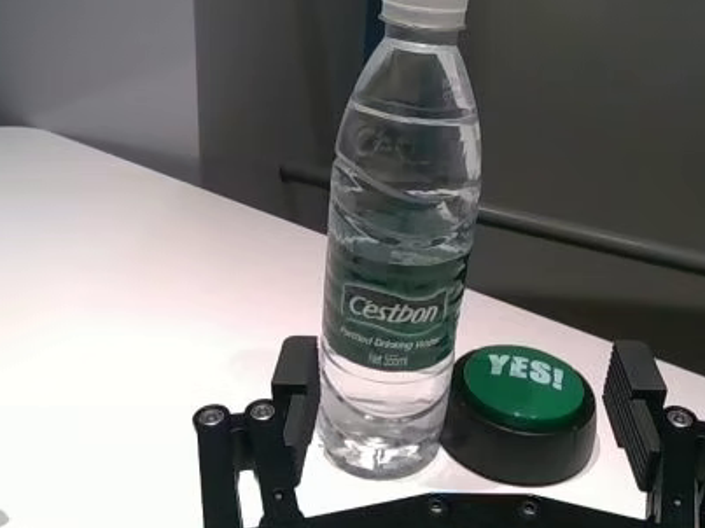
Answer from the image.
Prompt: The low round green button at (x=525, y=389) and the bottle at (x=404, y=191): which of them is farther from the lens? Format: JSON
Response: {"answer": "low round green button"}

Prompt: What would you say the width of the dark green label at (x=389, y=310) is? Give it in cm. No need to be exact. Format: JSON
Response: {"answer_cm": 5}

Prompt: What gripper opening do I need for the low round green button at (x=525, y=389)? Give it in cm. No need to be exact. Format: JSON
Response: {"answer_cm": 6}

Prompt: Need depth of the dark green label at (x=389, y=310) from the camera. Give it in cm. No need to be exact. Format: JSON
Response: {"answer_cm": 28}

